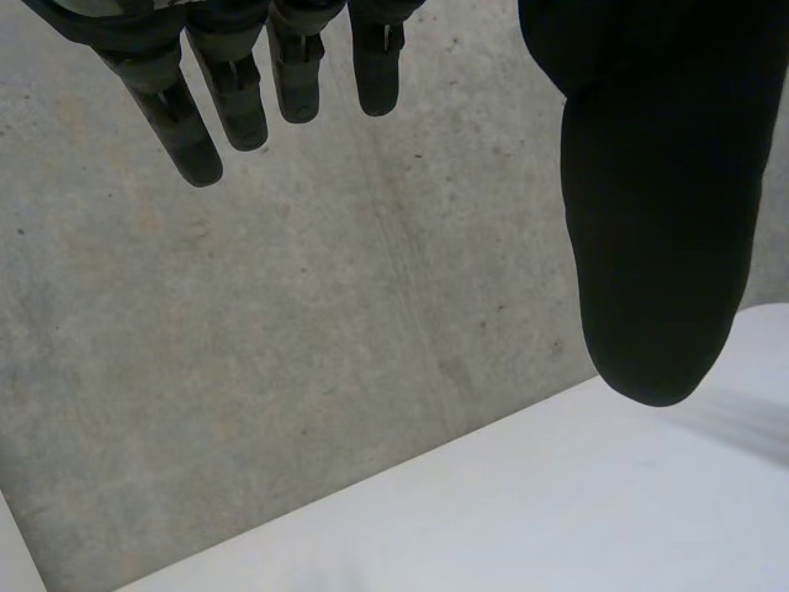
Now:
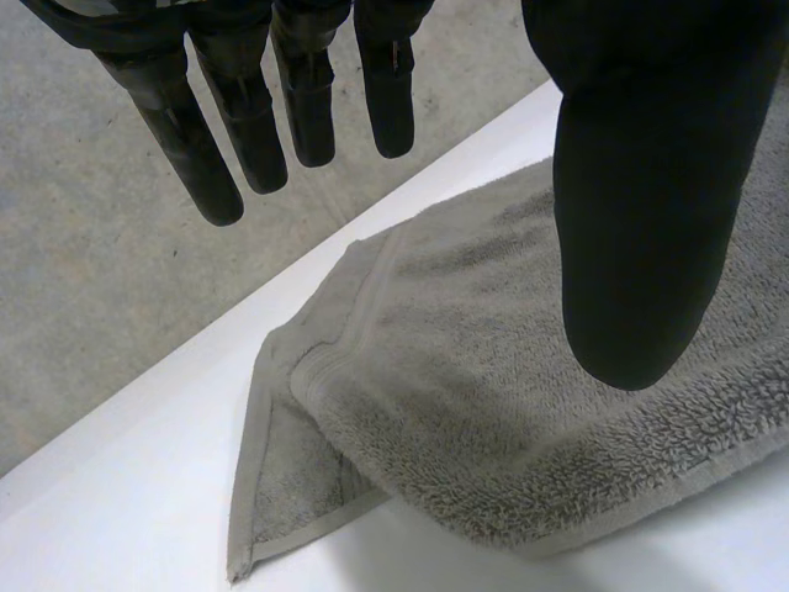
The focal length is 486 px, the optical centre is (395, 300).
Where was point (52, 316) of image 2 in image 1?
[191, 464]
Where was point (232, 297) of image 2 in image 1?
[338, 482]
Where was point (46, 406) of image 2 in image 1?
[155, 541]
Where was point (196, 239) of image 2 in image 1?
[325, 425]
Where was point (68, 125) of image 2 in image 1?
[261, 315]
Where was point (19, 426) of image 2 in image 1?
[128, 553]
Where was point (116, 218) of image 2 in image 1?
[269, 394]
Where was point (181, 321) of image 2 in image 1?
[289, 493]
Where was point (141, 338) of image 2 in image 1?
[251, 500]
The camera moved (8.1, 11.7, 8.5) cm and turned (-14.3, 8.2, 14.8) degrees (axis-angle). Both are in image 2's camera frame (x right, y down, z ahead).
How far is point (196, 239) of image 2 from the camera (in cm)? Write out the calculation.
Match in image 1: (325, 425)
Lens distortion: small
Corrected for the turn = (325, 425) rotated by (14.3, -8.2, -14.8) degrees = (275, 326)
Parallax in y = 326 − 239 = 87 px
Pixels from centre = 326 − 300 = 26 px
Depth = (focal length × move down − pixels from centre × move ahead) ÷ parallax = (486 × 11.7 − 26 × 8.5) ÷ 87 = (5686.2 − 221) ÷ 87 = 5465.2 ÷ 87 = 62.8 cm
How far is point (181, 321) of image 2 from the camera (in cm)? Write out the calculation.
Match in image 1: (289, 493)
Lens distortion: small
Corrected for the turn = (289, 493) rotated by (14.3, -8.2, -14.8) degrees = (261, 396)
Parallax in x = 261 − 181 = 80 px
Pixels from centre = 261 − 395 = -134 px
Depth = (focal length × move right − pixels from centre × move ahead) ÷ parallax = (486 × 8.1 − (-134) × 8.5) ÷ 80 = (3936.6 − (-1139)) ÷ 80 = 5075.6 ÷ 80 = 63.4 cm
